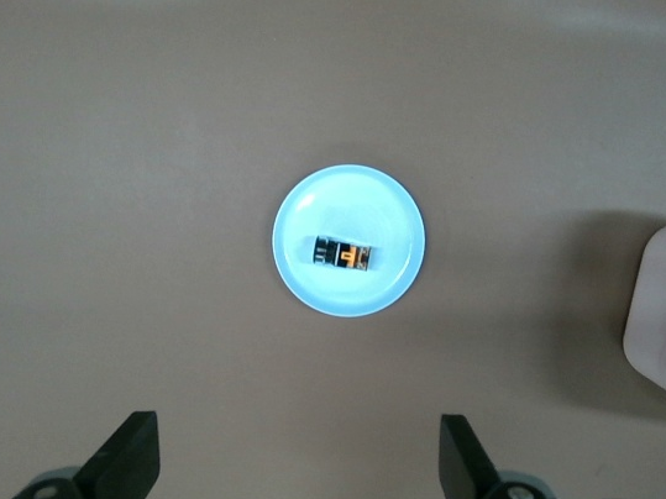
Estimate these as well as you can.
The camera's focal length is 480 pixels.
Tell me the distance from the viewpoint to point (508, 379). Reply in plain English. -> Measured from the camera, point (508, 379) is 61.6 centimeters away.
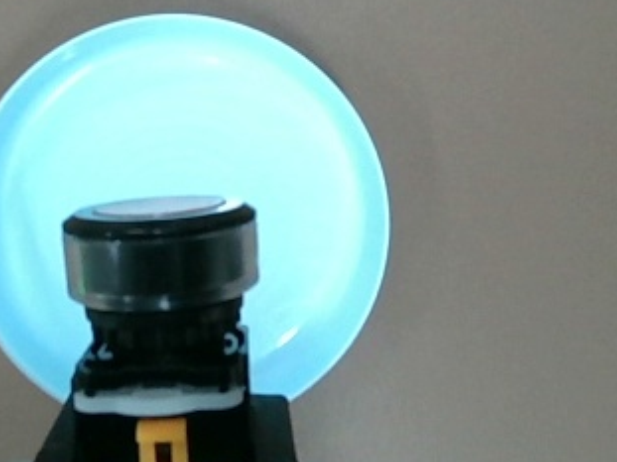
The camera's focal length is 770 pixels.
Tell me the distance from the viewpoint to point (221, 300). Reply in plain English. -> Measured from the camera, point (221, 300) is 13.0 centimeters away.
